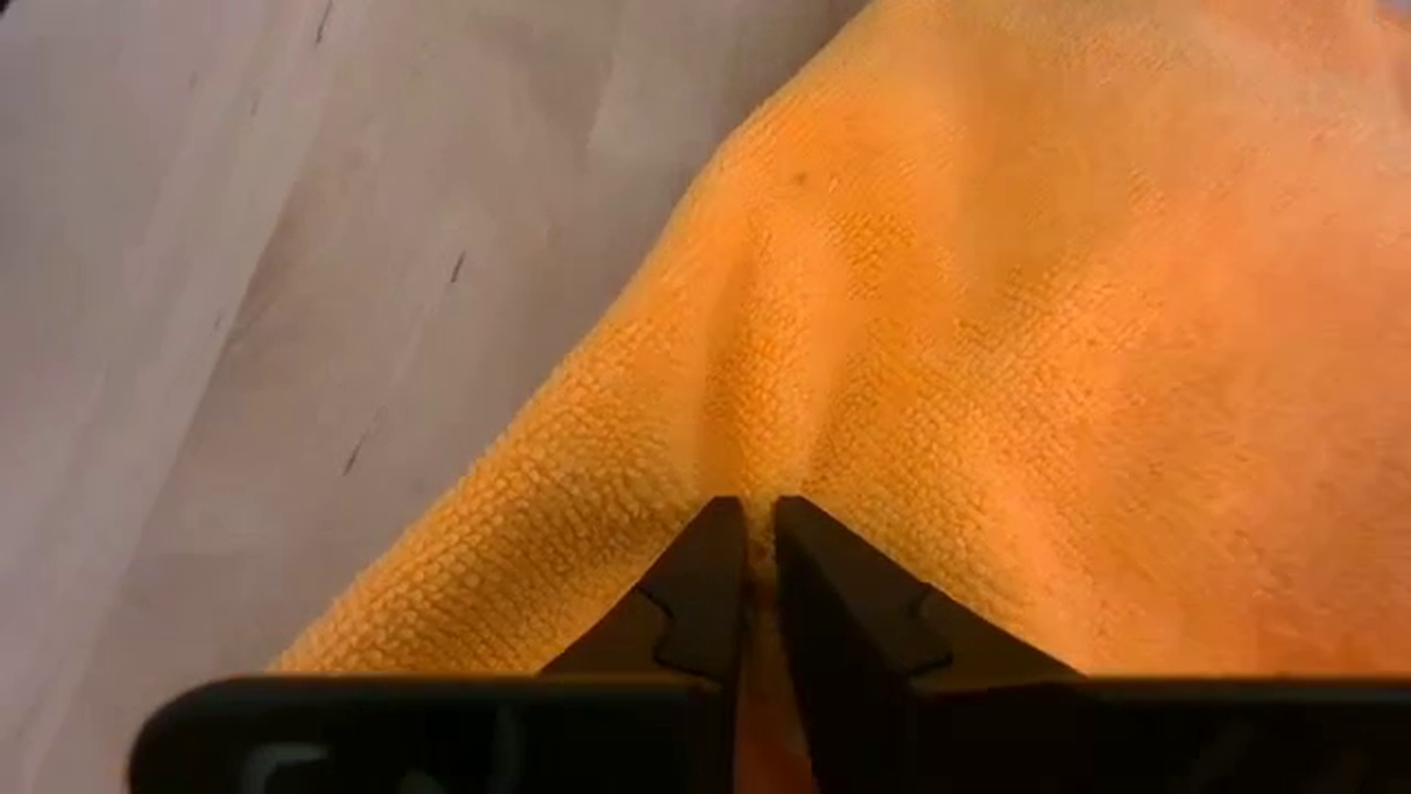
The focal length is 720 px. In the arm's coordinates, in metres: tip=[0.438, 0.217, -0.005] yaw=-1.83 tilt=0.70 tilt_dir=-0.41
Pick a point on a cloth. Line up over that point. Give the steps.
Cloth: at (1006, 318)
Where the gripper would land: (763, 527)
Gap right in the image ≈ 0.042 m
Gap up in the image ≈ 0.035 m
Image right, in the arm's axes = (cos(yaw), sin(yaw)) = (cos(-1.83), sin(-1.83)) = (-0.256, -0.967)
Image up, in the arm's axes = (-sin(yaw), cos(yaw)) = (0.967, -0.256)
Move = gap right × image right + gap up × image up = 0.042 × (-0.256, -0.967) + 0.035 × (0.967, -0.256) = (0.023, -0.050) m
New position = tip + move = (0.438, 0.217) + (0.023, -0.050) = (0.461, 0.167) m
Distance to move = √(0.023² + (-0.050)²) = 0.055 m
Lined up before the move (within 0.02 m)? 0.055 ≥ 0.02, so no
